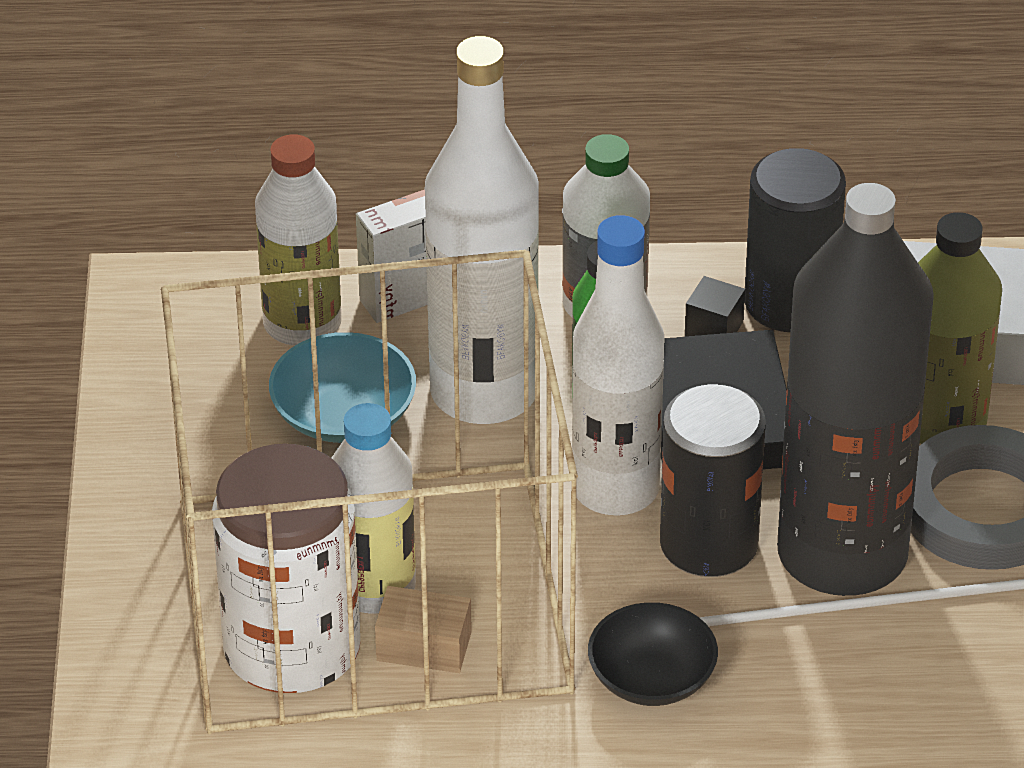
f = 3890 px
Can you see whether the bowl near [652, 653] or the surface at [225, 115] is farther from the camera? The surface at [225, 115].
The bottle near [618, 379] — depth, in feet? 8.3 feet.
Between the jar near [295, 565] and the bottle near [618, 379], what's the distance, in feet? 0.9 feet.
